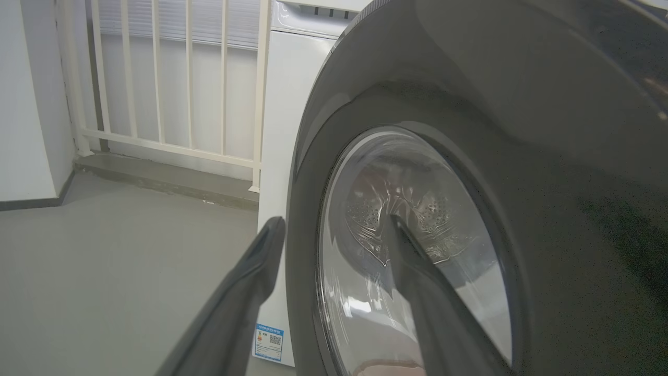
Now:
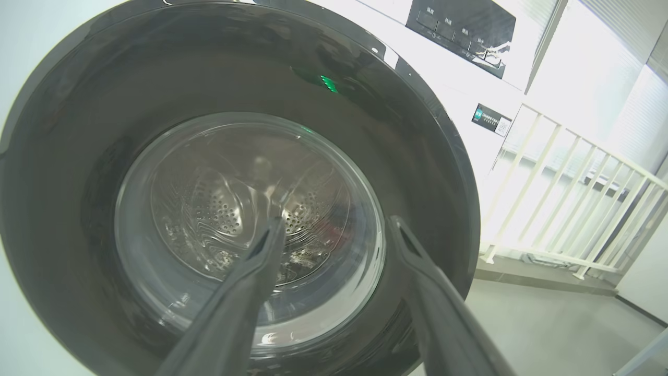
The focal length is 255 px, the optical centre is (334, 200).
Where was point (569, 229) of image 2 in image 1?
out of view
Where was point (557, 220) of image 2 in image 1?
out of view
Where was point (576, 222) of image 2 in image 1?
out of view
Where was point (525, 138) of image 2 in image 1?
out of view
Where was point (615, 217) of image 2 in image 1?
out of view
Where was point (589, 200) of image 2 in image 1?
out of view
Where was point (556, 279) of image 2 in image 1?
out of view
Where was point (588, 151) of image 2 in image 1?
out of view
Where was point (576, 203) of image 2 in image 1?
out of view
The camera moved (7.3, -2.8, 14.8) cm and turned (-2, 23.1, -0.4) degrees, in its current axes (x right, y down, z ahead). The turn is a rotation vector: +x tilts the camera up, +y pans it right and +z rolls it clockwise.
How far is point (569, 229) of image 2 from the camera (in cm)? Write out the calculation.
Same point in image 1: out of view, so can't triangulate
Estimated depth ≈ 154.9 cm
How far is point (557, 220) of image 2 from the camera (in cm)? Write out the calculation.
Same point in image 1: out of view, so can't triangulate
Estimated depth ≈ 151.7 cm
